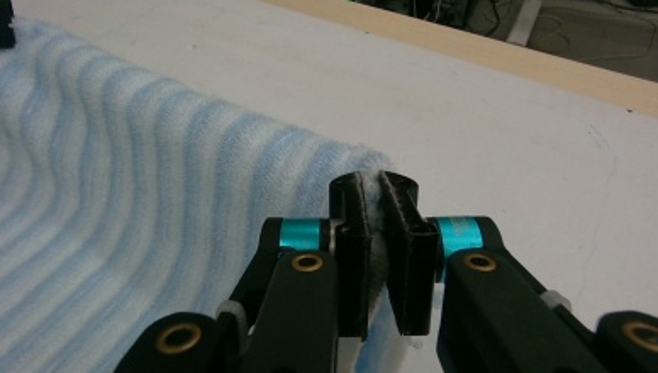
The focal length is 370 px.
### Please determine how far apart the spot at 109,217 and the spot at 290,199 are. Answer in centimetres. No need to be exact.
My estimate is 11 cm.

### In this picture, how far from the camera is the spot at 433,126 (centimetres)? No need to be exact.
Somewhere near 24 cm.

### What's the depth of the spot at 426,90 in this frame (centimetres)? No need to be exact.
About 26 cm from the camera.

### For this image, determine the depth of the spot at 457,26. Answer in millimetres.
1500 mm.

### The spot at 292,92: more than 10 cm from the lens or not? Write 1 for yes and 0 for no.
1

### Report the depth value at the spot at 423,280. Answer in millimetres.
About 78 mm.

